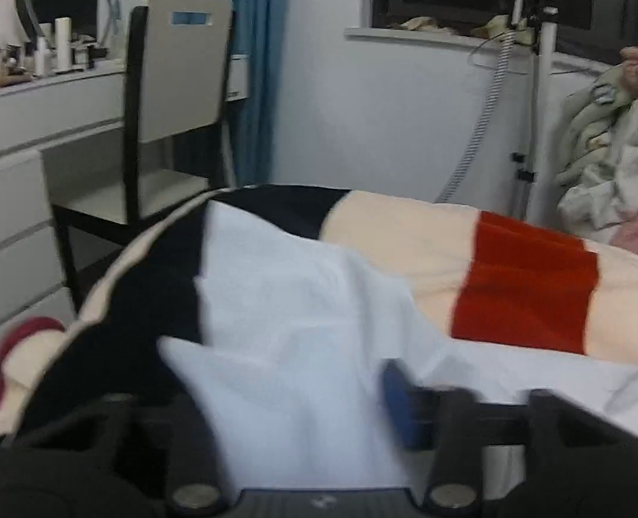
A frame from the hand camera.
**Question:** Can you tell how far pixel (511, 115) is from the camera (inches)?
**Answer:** I'd say 45.5 in.

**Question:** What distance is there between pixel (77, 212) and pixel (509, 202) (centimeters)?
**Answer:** ~125.0 cm

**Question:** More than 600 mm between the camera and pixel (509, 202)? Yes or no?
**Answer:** yes

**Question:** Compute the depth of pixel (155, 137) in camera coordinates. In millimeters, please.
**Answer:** 957 mm from the camera.

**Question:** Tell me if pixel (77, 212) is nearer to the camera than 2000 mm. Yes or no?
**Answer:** yes

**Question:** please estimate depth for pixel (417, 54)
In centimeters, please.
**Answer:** Maybe 134.6 cm.

